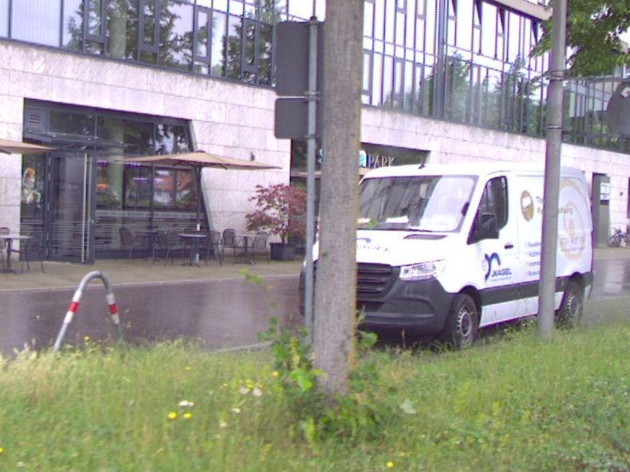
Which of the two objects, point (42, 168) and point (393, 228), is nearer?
point (393, 228)

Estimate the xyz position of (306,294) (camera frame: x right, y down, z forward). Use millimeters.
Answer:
(-134, 693, 10454)

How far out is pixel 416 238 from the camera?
33.1 feet

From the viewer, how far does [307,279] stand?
10430mm

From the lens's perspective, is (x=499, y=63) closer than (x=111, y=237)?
No

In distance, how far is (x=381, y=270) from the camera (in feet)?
32.6

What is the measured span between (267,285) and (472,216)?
18.4ft

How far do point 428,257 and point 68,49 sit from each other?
12427 millimetres

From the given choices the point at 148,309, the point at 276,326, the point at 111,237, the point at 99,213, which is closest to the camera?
the point at 276,326

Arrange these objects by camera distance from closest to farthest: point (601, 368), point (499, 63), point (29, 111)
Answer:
point (601, 368) < point (29, 111) < point (499, 63)

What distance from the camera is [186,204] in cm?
2531

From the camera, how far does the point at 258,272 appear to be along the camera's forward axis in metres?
5.31

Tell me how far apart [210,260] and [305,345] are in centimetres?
1136

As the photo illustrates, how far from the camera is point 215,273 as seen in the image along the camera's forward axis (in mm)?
17941

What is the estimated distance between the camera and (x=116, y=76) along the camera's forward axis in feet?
65.6

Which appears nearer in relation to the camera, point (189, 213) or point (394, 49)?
point (189, 213)

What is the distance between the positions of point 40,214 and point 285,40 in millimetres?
14389

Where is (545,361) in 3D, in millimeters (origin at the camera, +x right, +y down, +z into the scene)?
(1815, 990, 7401)

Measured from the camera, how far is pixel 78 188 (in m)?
21.1

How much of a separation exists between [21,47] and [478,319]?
12.3 meters

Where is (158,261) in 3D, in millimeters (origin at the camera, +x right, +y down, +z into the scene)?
(-3784, 614, 19763)

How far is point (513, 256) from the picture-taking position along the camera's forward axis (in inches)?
439

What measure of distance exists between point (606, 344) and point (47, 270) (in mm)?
11201
